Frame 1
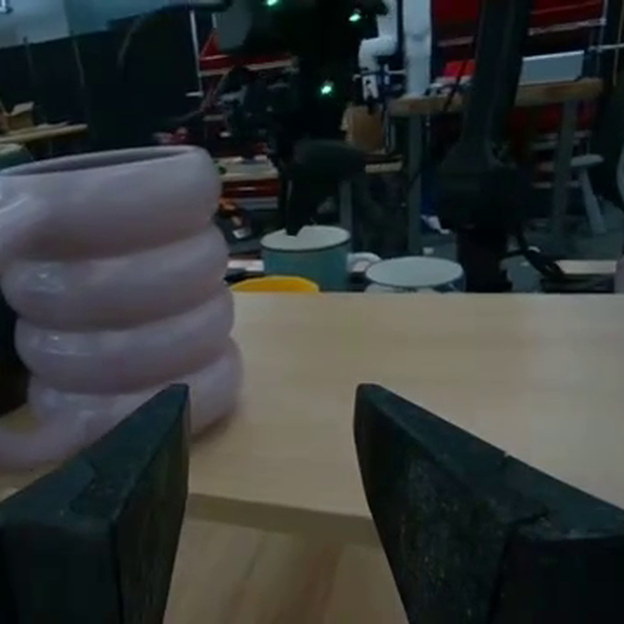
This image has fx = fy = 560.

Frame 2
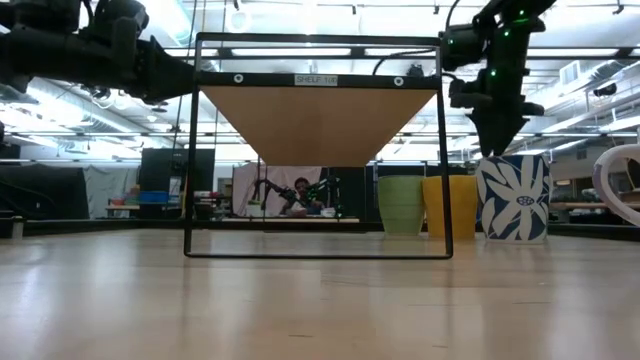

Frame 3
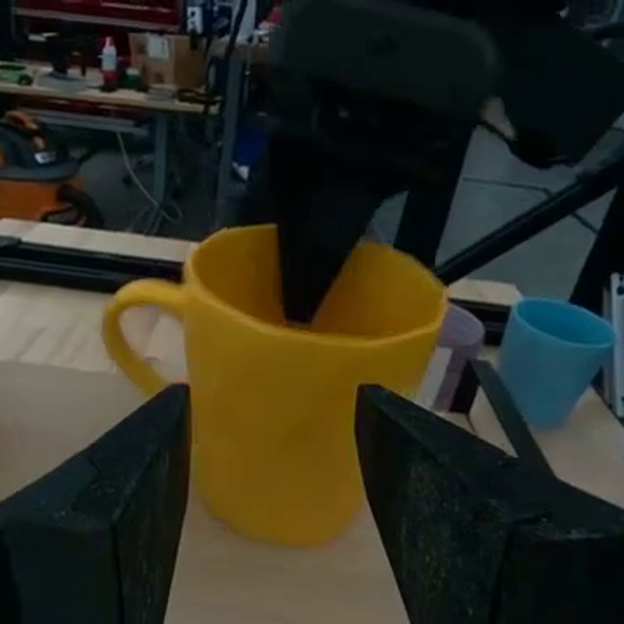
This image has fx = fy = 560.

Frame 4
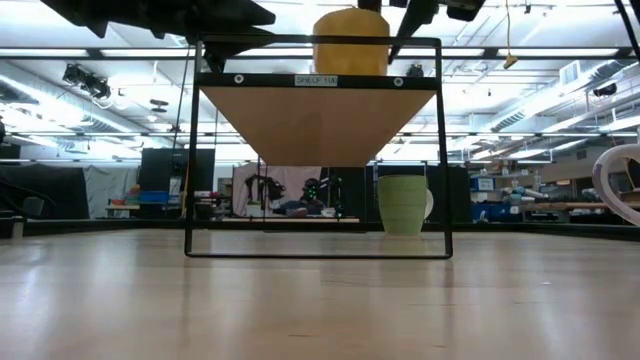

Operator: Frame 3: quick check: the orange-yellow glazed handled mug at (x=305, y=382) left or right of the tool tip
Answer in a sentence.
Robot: Horizontally, the orange-yellow glazed handled mug at (x=305, y=382) is offset from the gripper to the right.
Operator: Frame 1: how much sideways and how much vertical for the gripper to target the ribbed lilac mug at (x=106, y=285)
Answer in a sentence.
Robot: To center the ribbed lilac mug at (x=106, y=285) on the tool axis, the gripper moves 5 centimetres to the left and 0 centimetres up.
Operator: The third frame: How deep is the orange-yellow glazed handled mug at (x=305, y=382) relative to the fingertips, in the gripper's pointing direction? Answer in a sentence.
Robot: The along-axis distance from the fingertips to the orange-yellow glazed handled mug at (x=305, y=382) works out to 5 centimetres.
